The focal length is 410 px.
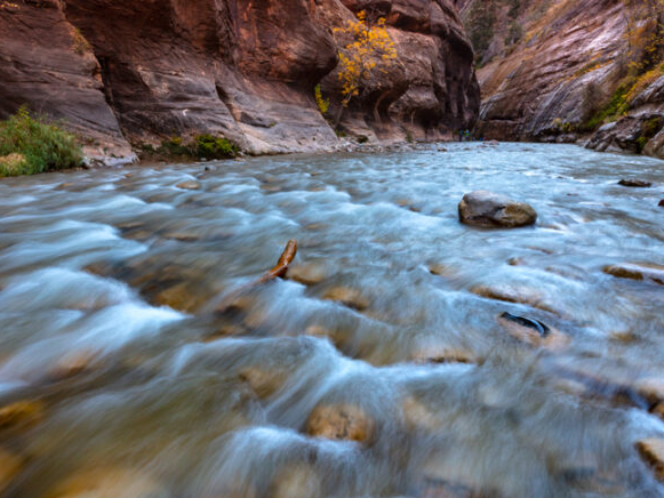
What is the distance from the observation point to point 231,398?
131cm

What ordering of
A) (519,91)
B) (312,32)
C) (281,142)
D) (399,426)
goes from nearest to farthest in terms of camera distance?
(399,426) → (281,142) → (312,32) → (519,91)

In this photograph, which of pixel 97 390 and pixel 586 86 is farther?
pixel 586 86

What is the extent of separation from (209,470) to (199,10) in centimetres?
1341

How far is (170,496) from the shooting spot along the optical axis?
36.8 inches

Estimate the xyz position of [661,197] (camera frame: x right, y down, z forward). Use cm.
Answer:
(367, -57, 471)

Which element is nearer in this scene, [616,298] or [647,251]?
[616,298]

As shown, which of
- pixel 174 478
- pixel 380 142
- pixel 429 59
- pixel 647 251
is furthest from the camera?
pixel 429 59

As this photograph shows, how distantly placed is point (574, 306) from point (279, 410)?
1423 mm

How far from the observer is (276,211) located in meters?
4.21

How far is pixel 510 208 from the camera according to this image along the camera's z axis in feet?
11.3

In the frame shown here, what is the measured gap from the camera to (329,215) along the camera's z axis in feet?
13.2

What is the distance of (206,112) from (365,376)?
1129cm

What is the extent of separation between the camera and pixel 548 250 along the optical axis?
269 cm

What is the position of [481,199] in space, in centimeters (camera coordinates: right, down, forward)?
(128, -42, 356)

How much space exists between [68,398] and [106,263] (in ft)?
4.62

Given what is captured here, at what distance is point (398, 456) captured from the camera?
1097 mm

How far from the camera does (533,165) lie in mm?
9631

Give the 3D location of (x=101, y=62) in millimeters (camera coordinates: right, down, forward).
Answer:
(-5899, -4742, 10269)

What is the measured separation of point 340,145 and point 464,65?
21845mm

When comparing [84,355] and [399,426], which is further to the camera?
[84,355]

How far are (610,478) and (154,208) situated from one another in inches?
167

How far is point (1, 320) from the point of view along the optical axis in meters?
1.79
